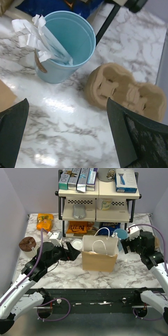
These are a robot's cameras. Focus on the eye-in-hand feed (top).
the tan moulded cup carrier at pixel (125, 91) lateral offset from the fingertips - 0.14 metres to the right.
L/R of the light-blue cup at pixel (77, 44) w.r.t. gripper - Right.
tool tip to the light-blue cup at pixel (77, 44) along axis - 0.19 metres.
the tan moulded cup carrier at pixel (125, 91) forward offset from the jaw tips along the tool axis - 0.12 metres.
